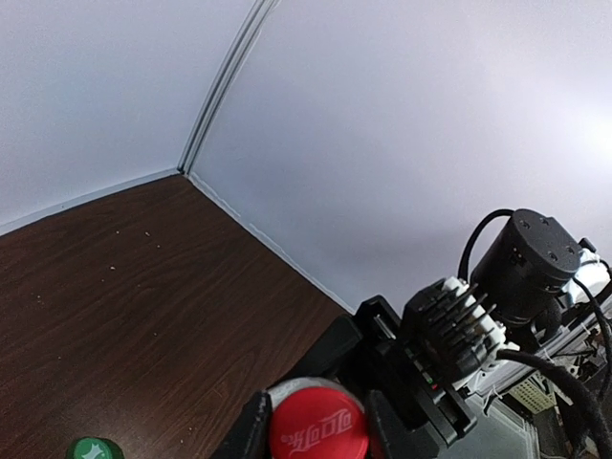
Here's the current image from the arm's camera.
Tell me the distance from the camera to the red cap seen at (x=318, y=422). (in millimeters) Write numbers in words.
Seventy-nine millimetres.

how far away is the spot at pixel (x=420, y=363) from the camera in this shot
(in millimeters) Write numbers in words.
One hundred fifty-eight millimetres.

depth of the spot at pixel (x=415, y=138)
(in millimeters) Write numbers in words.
Five hundred eighty-nine millimetres.

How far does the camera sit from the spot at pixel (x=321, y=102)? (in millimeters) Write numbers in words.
Six hundred thirty-two millimetres.

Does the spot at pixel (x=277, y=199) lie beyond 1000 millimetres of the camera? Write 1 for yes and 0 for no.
0

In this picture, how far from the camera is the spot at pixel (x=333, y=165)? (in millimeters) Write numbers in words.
Six hundred seventy millimetres.

